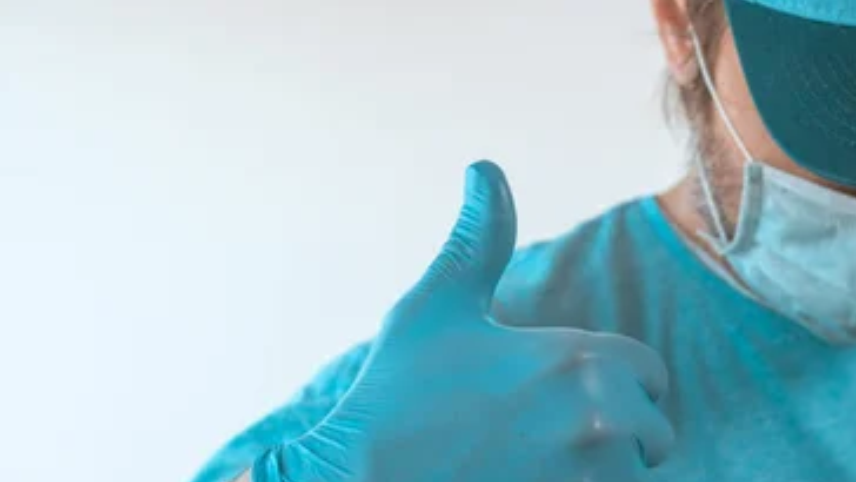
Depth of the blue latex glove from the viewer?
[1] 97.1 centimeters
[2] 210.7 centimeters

[1]

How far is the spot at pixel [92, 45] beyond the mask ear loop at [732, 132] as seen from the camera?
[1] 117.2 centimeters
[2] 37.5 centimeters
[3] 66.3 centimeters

[2]

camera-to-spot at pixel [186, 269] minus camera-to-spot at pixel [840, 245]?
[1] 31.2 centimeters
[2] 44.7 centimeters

[2]

